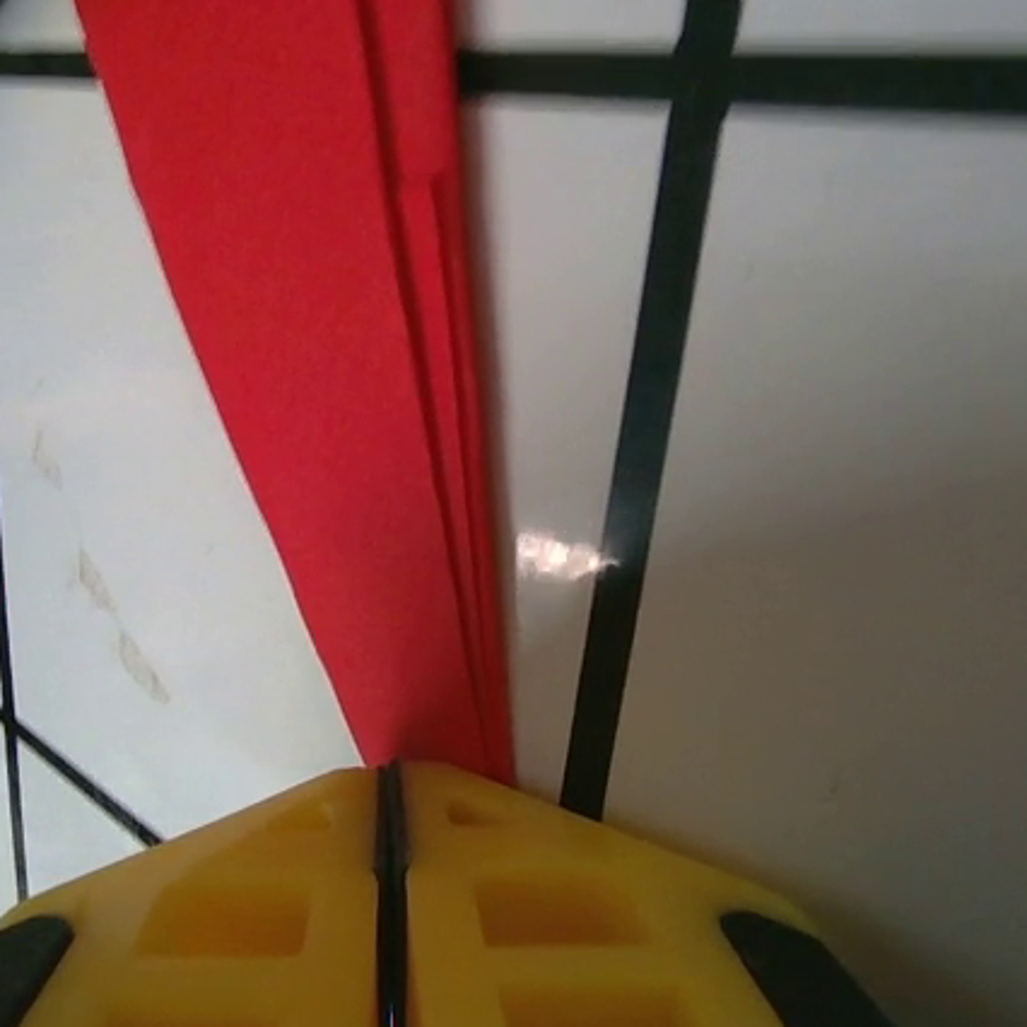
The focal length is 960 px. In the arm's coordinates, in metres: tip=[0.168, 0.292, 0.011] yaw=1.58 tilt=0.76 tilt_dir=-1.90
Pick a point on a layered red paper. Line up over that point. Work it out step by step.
Layered red paper: at (268, 32)
Where the gripper would land: (417, 801)
Error right in the picture ≈ -0.010 m
Error up in the picture ≈ 0.072 m
Picture right, in the arm's axes = (cos(yaw), sin(yaw)) = (cos(1.58), sin(1.58)) = (-0.009, 1.000)
Picture up, in the arm's axes = (-sin(yaw), cos(yaw)) = (-1.000, -0.009)
Move = error right * picture right + error up * picture up = -0.010 * (-0.009, 1.000) + 0.072 * (-1.000, -0.009) = (-0.072, -0.011) m
Goal = tip + move = (0.168, 0.292) + (-0.072, -0.011) = (0.096, 0.281) m
Distance to move = sqrt((-0.072)^2 + (-0.011)^2) = 0.073 m
Lined up before moving (within 0.02 m)? 0.073 >= 0.02, so no
